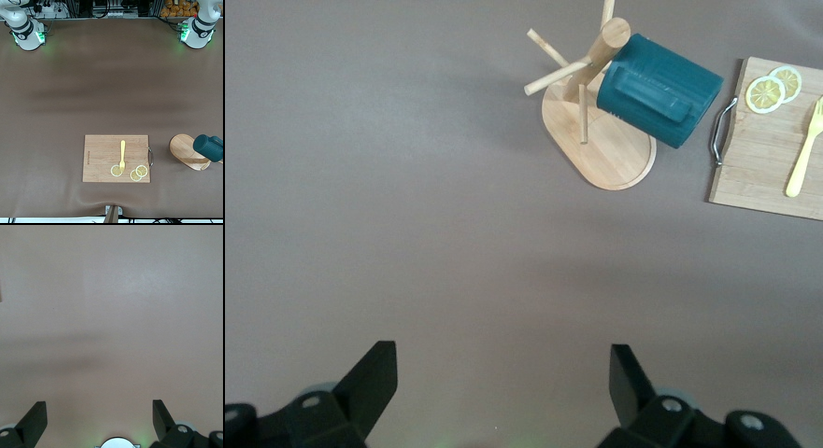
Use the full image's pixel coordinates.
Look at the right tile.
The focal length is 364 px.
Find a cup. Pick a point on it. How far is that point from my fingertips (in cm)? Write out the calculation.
Where the fingertips would meet: at (504, 364), depth ≈ 16.4 cm
Cup: at (659, 78), depth ≈ 32.6 cm
Ahead = object depth - fingertip depth = 32.6 - 16.4 = 16.2 cm
Right of the fingertips ≈ 13.1 cm
Down from the fingertips ≈ -19.8 cm
Distance = sqrt(ahead^2 + right^2 + down^2) = sqrt(16.2^2 + 13.1^2 + (-19.8)^2) = 28.7 cm
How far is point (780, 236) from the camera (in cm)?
64.8
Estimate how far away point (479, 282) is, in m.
0.64
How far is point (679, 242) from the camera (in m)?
0.64
